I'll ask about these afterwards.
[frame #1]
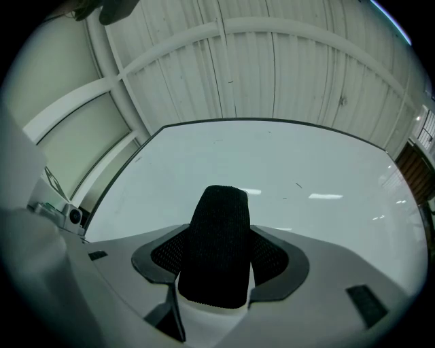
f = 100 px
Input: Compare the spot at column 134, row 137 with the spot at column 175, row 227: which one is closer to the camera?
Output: spot at column 175, row 227
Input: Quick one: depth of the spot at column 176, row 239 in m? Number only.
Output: 0.081
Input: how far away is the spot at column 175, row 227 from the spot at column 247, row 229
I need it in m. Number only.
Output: 0.076
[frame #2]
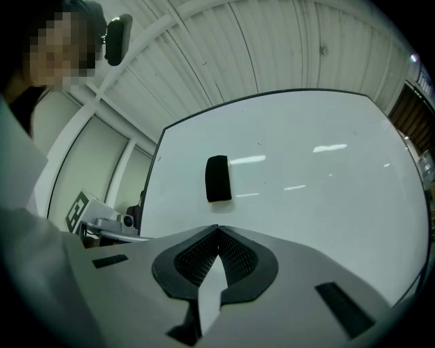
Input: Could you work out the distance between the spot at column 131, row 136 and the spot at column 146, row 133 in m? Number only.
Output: 0.222
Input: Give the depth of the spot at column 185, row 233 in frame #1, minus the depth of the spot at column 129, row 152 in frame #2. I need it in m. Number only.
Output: -1.059
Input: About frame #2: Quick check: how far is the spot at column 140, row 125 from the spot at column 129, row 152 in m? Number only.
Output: 0.400
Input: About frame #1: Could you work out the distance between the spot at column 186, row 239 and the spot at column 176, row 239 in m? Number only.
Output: 0.017
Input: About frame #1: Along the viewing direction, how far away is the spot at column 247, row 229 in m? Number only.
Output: 0.100
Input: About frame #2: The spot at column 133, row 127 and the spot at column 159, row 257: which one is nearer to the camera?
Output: spot at column 159, row 257
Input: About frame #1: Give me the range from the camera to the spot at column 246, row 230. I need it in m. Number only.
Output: 0.099
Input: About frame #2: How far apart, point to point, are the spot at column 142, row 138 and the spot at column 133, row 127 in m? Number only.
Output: 0.212
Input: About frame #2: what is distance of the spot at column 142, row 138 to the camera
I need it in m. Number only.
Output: 1.284
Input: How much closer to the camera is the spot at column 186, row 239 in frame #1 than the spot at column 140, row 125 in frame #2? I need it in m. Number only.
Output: 0.993
